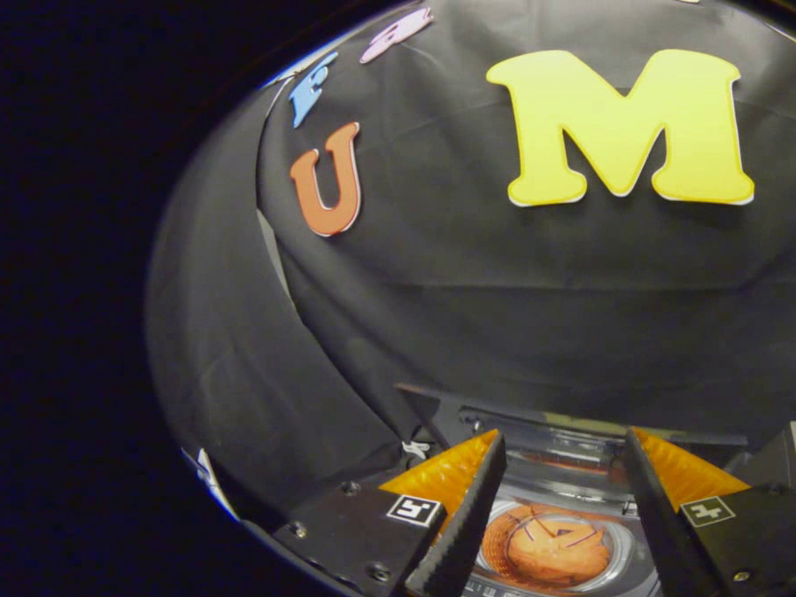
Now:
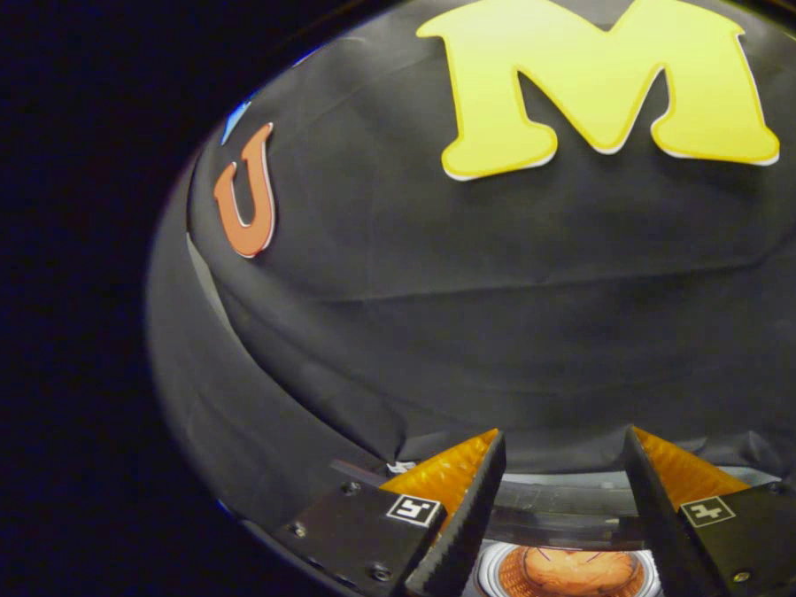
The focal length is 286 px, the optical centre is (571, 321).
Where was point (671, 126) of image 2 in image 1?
[667, 176]
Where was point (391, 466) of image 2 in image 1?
[406, 445]
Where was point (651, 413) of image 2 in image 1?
[651, 417]
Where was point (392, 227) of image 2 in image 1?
[461, 233]
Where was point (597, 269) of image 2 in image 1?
[611, 281]
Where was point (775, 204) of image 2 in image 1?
[758, 235]
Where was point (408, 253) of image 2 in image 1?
[470, 254]
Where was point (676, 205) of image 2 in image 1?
[673, 236]
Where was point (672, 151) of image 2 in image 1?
[666, 196]
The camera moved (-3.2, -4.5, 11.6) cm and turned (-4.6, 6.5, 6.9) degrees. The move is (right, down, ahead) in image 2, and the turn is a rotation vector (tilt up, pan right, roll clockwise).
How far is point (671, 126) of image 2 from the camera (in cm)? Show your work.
Same point in image 1: (667, 176)
Lens distortion: too large to triangulate
Depth by eye ~ 21.6 cm
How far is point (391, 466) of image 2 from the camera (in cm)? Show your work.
Same point in image 1: (406, 445)
Lens distortion: too large to triangulate
Depth by eye ~ 86.4 cm
